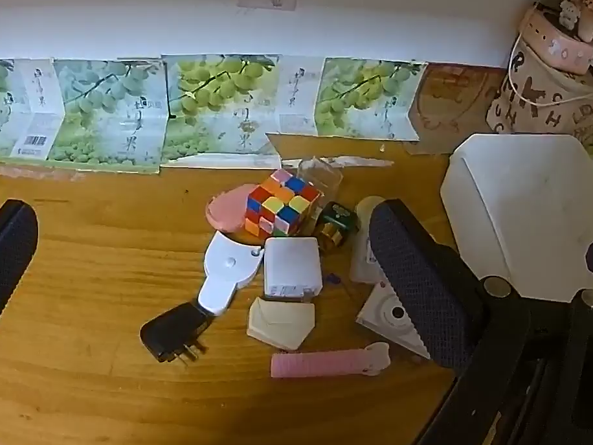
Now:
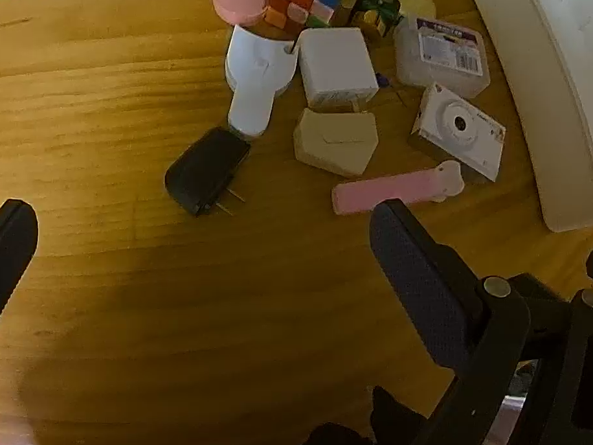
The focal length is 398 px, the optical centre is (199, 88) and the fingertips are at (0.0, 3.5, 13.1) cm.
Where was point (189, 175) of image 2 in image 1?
[159, 331]
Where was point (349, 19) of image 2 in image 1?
[314, 229]
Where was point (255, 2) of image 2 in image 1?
[237, 215]
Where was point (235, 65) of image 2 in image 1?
[210, 260]
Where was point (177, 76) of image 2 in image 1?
[169, 263]
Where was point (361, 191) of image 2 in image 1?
[294, 361]
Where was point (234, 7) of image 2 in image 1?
[221, 217]
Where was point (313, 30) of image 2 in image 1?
[275, 238]
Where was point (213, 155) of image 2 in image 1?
[180, 320]
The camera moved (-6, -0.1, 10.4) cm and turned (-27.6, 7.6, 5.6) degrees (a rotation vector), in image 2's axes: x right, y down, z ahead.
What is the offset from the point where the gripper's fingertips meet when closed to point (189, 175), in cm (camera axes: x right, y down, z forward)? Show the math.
Match in image 1: (159, 331)
Lens distortion: large, but it has little effect on this depth
Without the rotation = (159, 331) rotated by (27.6, -7.6, -5.6) degrees = (126, 121)
Disparity in x = 126 - 189 = -63 px
Pixels from centre = 126 - 199 = -73 px
Depth = (focal length * move right - pixels from centre * move ahead) / disparity = (398 * (-6) - (-73) * 10.4) / (-63) = (-2388 - (-759.2)) / (-63) = -1628.8 / (-63) = 25.9 cm
Right of the camera = (x - centre x) * depth / focal length = (189 - 199) * 25.9 / 398 = -0.7 cm
Down from the camera = (y - centre y) * depth / focal length = (175 - 88) * 25.9 / 398 = 5.7 cm
From the fingertips = (right, down, depth) - fingertips = (-0.7, 5.7, 25.9) - (0.0, 3.5, 13.1) = (-0.7, 2.2, 12.8) cm
Between the fingers? no
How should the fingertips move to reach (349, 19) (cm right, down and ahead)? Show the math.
Match in image 1: (314, 229)
Lens distortion: large, but it has little effect on this depth
Without the rotation = (314, 229) rotated by (27.6, -7.6, -5.6) degrees = (257, 22)
Disparity in x = 257 - 349 = -92 px
Pixels from centre = 257 - 199 = 58 px
Depth = (focal length * move right - pixels from centre * move ahead) / disparity = (398 * (-6) - 58 * 10.4) / (-92) = (-2388 - 603.2) / (-92) = -2991.2 / (-92) = 32.5 cm
Right of the camera ~ 13.0 cm
Down from the camera ~ -6.1 cm
From the fingertips = (right, down, depth) - fingertips = (13.0, -6.1, 32.5) - (0.0, 3.5, 13.1) = (13.0, -9.6, 19.4) cm
Between the fingers? no
